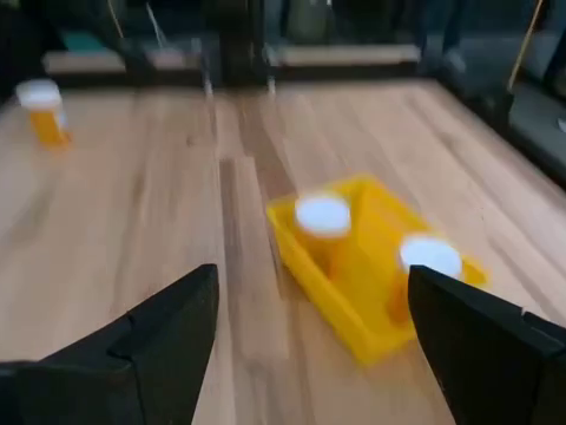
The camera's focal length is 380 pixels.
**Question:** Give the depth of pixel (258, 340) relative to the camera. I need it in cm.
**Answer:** 29.7 centimetres

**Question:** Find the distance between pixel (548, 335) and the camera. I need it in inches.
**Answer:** 2.6 inches

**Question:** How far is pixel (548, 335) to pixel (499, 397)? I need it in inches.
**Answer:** 0.6 inches

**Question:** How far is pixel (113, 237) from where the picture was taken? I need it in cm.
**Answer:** 37.7 centimetres

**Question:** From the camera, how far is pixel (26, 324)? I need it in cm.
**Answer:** 30.0 centimetres

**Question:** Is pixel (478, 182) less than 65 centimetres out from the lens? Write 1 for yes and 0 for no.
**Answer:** 1

